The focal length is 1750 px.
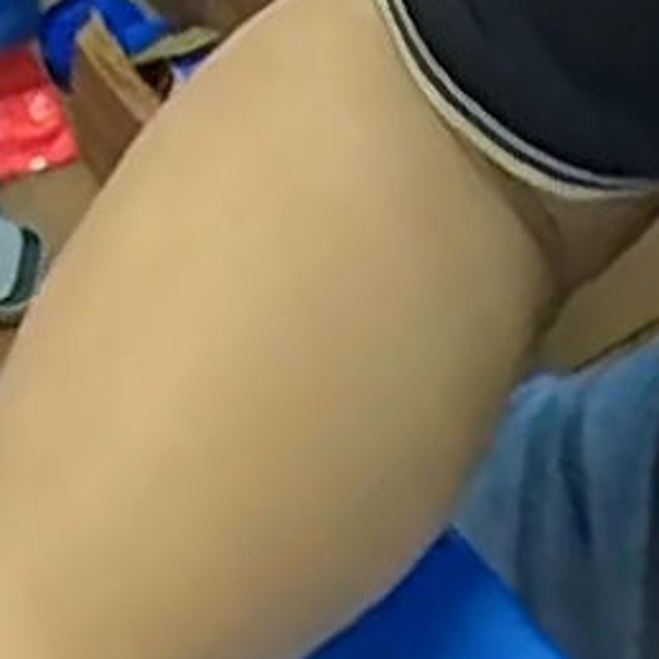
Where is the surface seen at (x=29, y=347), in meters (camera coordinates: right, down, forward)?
(-0.053, 0.003, 0.306)

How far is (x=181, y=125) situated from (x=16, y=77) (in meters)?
0.694

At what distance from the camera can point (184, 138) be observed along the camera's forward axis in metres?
0.337

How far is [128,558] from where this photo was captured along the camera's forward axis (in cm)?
27.3

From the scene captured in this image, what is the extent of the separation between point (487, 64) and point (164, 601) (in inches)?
4.56

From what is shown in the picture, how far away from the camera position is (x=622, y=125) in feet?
1.057

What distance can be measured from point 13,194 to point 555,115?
68.1cm

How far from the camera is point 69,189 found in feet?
3.235

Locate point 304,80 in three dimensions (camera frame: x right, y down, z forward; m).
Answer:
(-0.005, -0.048, 0.335)

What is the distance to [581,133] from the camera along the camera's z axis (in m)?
0.325

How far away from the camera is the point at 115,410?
0.287 m

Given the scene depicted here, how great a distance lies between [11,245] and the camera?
968 mm

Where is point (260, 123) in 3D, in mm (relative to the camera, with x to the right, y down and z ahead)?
(-13, -39, 331)

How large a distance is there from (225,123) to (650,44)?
81 millimetres

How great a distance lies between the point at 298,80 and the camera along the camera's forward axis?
0.336 m

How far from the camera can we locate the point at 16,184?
971mm
